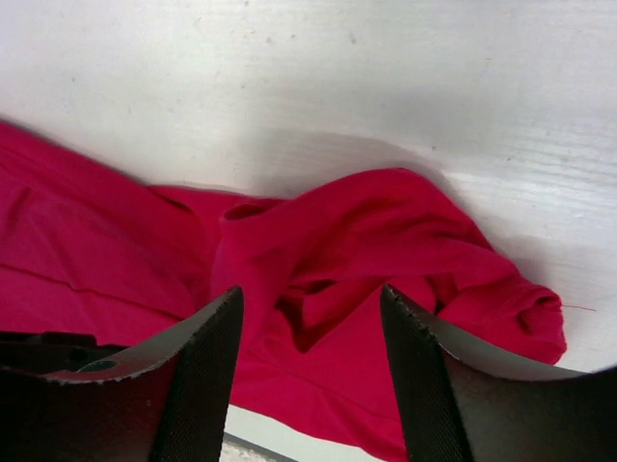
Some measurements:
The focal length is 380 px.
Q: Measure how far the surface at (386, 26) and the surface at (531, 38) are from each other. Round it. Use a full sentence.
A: Measured point to point, the surface at (386, 26) and the surface at (531, 38) are 6 centimeters apart.
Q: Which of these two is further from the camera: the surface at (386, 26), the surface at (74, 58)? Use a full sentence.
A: Of the two, the surface at (386, 26) and the surface at (74, 58), the farther is the surface at (74, 58).
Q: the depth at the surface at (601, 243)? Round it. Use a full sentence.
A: Measured from the camera, the surface at (601, 243) is 19 centimeters away.
